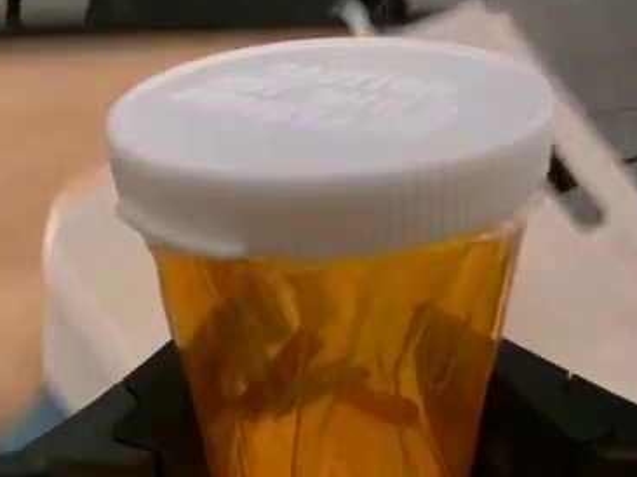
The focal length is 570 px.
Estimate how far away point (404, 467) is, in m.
0.071
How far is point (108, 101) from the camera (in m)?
0.492
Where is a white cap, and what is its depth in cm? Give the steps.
Position in the image: (326, 148)
Opposite edges: (110, 148), (549, 148)
Size in pixels = 549 - 110 = 439 px
True size ≈ 5.0 cm
Distance from the camera = focal length × true size / size in pixels = 570 × 5.0 / 439 = 6.5 cm
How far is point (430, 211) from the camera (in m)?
0.058
